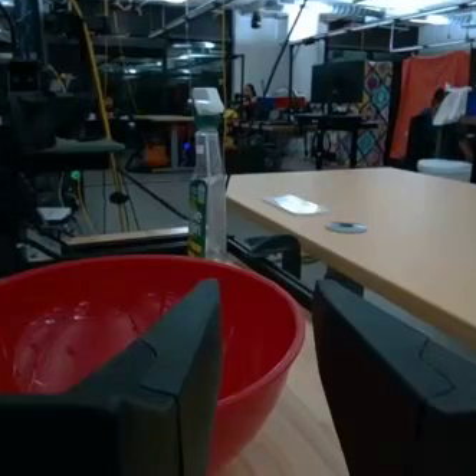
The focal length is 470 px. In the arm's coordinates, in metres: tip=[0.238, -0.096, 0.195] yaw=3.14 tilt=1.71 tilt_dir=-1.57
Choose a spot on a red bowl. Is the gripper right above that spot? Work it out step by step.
Red bowl: at (2, 331)
Going straight down, the gripper lands: below the image
Error right in the image ≈ -0.177 m
Error up in the image ≈ 0.226 m
Image right, in the arm's axes = (cos(yaw), sin(yaw)) = (cos(3.14), sin(3.14)) = (-1.000, 0.002)
Image up, in the arm's axes = (-sin(yaw), cos(yaw)) = (-0.002, -1.000)
Move = error right · image right + error up · image up = -0.177 · (-1.000, 0.002) + 0.226 · (-0.002, -1.000) = (0.177, -0.226) m
Goal = tip + move = (0.238, -0.096) + (0.177, -0.226) = (0.415, -0.322) m
Distance to move = √(0.177² + (-0.226)²) = 0.287 m
Lined up (within 0.02 m)? 0.287 ≥ 0.02, so no
